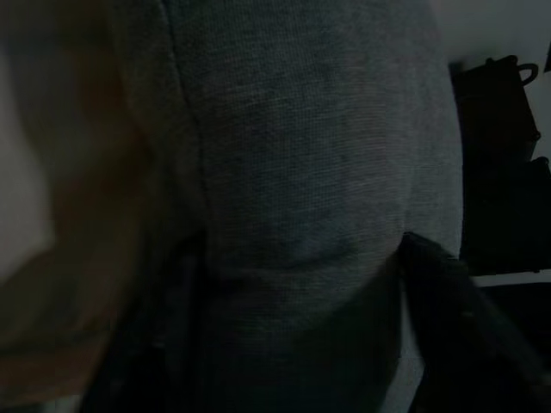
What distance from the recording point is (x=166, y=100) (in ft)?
0.26

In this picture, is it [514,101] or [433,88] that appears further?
[514,101]

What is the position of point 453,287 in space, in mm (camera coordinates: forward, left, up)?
(80, -40, -19)

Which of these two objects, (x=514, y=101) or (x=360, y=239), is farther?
(x=514, y=101)

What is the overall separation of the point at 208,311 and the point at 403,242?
5.4 centimetres

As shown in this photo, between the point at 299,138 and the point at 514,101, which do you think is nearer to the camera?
the point at 299,138

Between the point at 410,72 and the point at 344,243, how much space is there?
51 millimetres

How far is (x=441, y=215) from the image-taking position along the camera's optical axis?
0.13 meters

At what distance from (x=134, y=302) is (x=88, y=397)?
0.02 metres

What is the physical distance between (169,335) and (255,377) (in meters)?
0.03

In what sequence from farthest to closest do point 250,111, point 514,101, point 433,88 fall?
point 514,101 > point 433,88 > point 250,111

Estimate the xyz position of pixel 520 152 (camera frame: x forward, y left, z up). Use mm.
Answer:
(824, -575, 125)

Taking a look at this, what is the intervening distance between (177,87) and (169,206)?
3.2cm

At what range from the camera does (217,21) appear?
73mm

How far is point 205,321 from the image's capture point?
8.5 cm

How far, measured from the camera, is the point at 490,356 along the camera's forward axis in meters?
0.07

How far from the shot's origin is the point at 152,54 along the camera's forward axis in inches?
3.03

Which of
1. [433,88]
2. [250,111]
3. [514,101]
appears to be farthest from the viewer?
[514,101]

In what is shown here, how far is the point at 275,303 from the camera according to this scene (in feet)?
0.27

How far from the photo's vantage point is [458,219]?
144 mm

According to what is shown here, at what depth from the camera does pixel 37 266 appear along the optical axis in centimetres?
12.1

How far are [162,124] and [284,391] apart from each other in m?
0.07

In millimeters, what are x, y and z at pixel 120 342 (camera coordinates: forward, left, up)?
(66, 30, -26)
